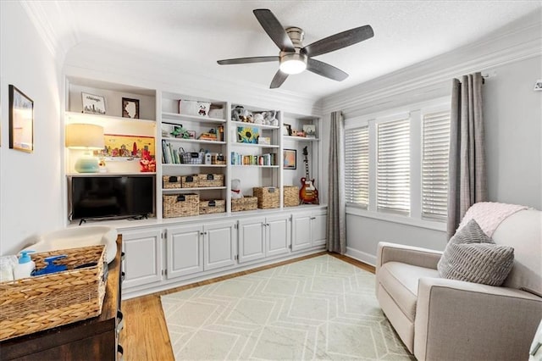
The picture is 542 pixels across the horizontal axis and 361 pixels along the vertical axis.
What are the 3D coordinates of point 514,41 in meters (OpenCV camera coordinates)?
(2.15, -1.22, 2.24)

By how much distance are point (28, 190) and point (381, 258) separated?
2.78 metres

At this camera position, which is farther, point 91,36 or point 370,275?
point 370,275

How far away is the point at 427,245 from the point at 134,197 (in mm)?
3462

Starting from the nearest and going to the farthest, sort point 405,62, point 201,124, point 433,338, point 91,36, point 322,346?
1. point 433,338
2. point 322,346
3. point 91,36
4. point 405,62
5. point 201,124

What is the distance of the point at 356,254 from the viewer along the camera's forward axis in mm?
3889

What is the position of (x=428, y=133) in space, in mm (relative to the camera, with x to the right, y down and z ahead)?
(1836, -549, 2961)

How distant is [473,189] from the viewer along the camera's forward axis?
2463 mm

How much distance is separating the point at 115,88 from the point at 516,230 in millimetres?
3957

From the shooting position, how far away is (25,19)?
1.55 m

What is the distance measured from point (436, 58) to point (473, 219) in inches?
71.5

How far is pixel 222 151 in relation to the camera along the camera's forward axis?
12.0 feet

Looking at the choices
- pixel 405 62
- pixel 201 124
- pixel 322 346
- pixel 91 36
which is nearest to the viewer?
pixel 322 346

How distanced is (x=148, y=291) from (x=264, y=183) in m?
2.21

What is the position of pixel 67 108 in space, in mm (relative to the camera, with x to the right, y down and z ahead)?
(-2114, -743, 2629)

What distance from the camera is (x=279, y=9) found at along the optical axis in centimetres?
194

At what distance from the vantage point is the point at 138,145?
3102 millimetres

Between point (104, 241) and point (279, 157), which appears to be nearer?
point (104, 241)

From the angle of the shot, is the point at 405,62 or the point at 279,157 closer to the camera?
the point at 405,62

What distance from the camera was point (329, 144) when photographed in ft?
14.0

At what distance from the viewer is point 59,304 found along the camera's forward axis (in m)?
0.83

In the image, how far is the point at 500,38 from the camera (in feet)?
7.55

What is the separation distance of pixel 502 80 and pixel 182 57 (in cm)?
317
